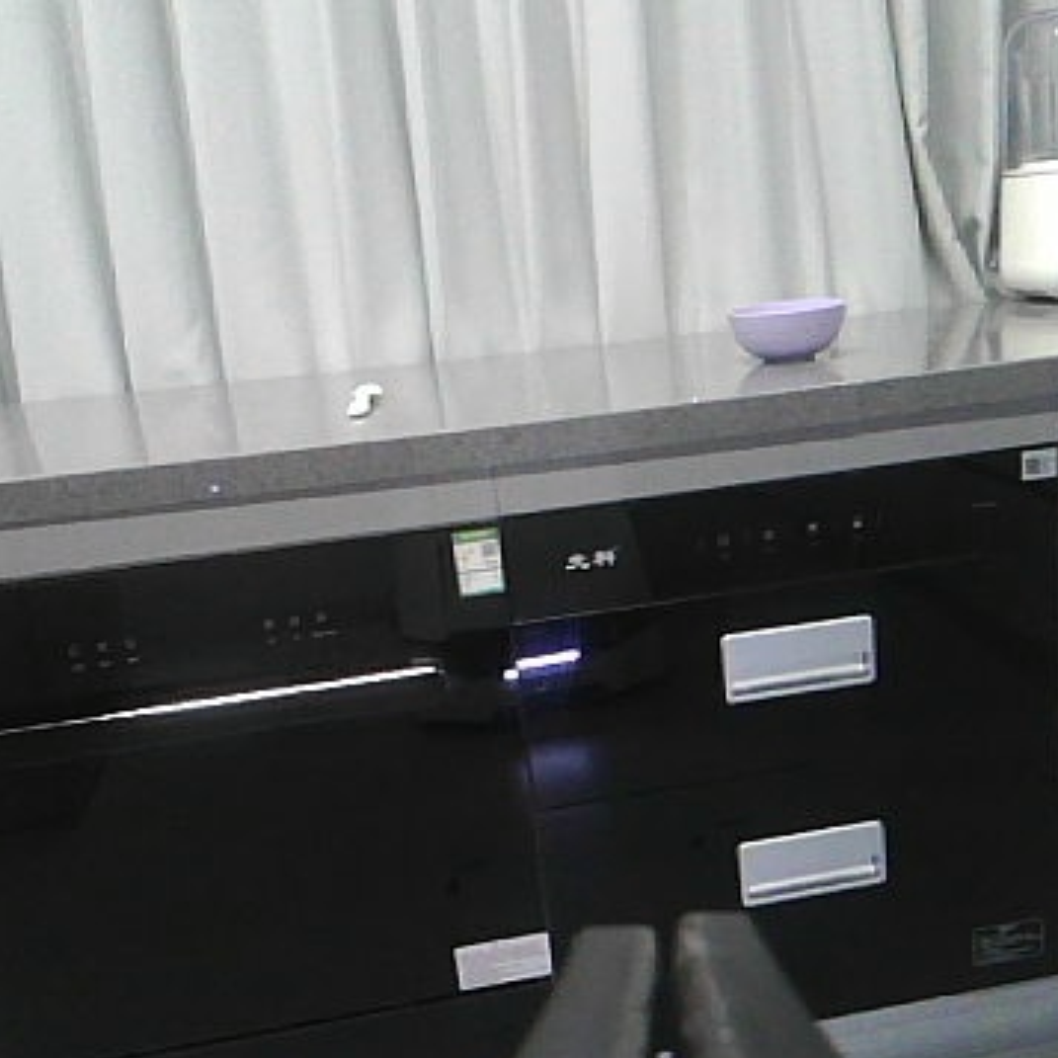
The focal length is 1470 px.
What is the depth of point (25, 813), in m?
1.391
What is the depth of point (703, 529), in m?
1.459
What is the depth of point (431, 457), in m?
1.378
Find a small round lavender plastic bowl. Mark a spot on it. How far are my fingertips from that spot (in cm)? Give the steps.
Where the fingertips would meet: pixel (660, 1018), depth ≈ 12.0 cm
Small round lavender plastic bowl: pixel (795, 327), depth ≈ 157.7 cm
Ahead = object depth - fingertip depth = 157.7 - 12.0 = 145.7 cm
Right of the fingertips ≈ 14.8 cm
Down from the fingertips ≈ -37.7 cm
Straight-line distance = √(ahead² + right² + down²) = √(145.7² + 14.8² + (-37.7)²) = 151.2 cm
